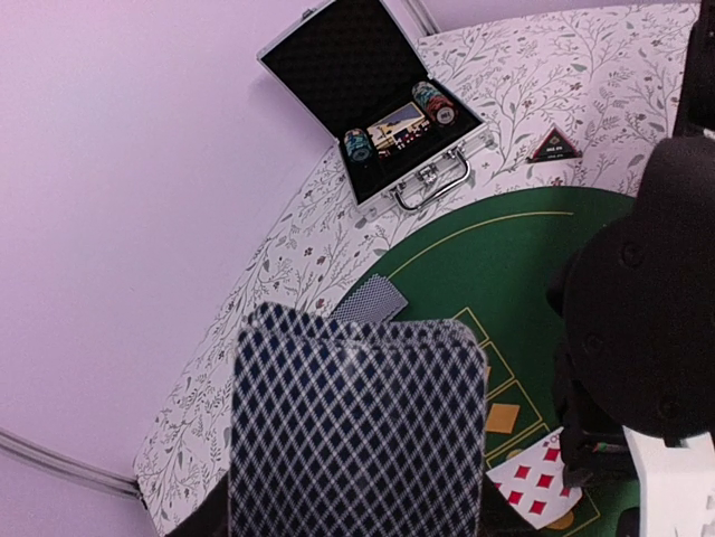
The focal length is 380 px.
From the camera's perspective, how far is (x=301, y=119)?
26.47 inches

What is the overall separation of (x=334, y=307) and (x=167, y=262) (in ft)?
0.978

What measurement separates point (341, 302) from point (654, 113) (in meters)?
0.447

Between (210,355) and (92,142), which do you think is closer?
(92,142)

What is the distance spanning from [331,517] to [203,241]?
1.965 ft

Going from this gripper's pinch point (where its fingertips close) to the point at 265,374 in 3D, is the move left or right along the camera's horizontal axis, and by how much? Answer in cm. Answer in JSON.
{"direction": "left", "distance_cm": 1.7}

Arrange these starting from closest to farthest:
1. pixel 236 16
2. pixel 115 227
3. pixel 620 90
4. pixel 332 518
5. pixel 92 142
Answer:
1. pixel 332 518
2. pixel 620 90
3. pixel 92 142
4. pixel 115 227
5. pixel 236 16

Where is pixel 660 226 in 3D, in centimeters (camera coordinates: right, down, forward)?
(6.6, -0.8, 6.4)

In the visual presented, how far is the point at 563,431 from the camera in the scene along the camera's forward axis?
5.92 inches

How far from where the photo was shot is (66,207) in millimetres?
443

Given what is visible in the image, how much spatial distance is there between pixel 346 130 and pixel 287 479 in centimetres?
62.6

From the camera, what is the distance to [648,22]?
38.8cm

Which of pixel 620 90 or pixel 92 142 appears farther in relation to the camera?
pixel 92 142

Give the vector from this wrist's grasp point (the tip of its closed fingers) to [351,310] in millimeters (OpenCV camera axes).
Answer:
(-4, 2, 341)

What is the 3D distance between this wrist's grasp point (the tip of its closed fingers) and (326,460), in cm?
3.3

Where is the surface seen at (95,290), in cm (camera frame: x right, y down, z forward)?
(-39.7, 4.1, 49.2)

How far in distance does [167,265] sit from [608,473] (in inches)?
24.10

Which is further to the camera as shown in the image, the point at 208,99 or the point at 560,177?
the point at 208,99

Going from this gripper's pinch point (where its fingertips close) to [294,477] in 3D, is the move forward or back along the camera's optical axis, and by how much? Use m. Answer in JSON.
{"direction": "back", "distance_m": 0.030}

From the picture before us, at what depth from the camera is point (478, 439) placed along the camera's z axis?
0.063 metres

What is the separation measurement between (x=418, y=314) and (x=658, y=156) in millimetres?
331

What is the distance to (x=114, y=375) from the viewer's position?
528 mm

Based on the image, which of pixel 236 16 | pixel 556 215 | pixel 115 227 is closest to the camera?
pixel 556 215

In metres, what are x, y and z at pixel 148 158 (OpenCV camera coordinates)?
(-0.316, -0.161, 0.511)

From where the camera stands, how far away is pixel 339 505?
62 millimetres

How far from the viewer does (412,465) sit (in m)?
0.063

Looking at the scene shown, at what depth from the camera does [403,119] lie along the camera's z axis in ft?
1.862
